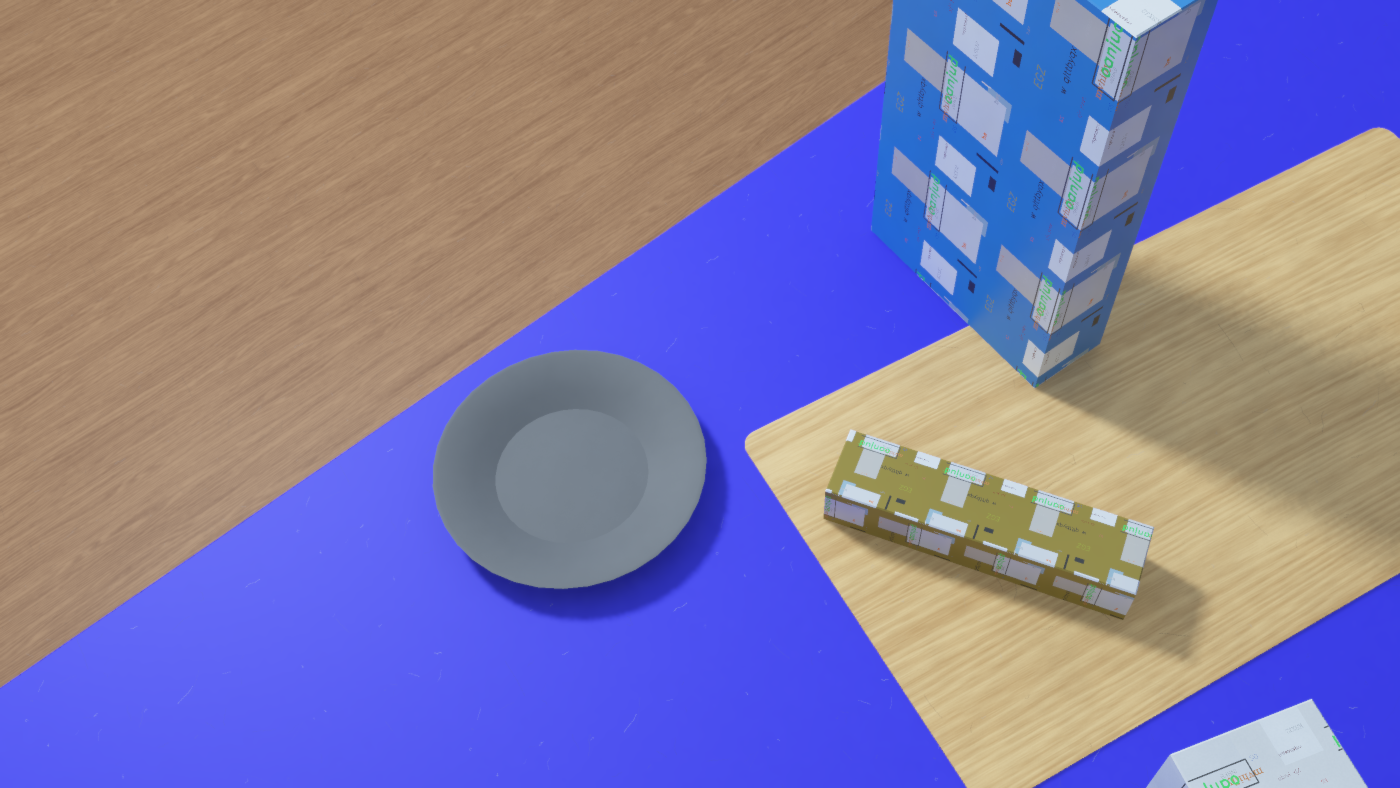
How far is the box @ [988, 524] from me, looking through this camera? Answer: approx. 0.871 m
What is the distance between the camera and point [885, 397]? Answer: approx. 0.967 m
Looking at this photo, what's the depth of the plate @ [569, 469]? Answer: approx. 0.944 m
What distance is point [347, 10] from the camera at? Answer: approx. 2.383 m
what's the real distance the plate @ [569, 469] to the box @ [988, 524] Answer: approx. 0.272 m
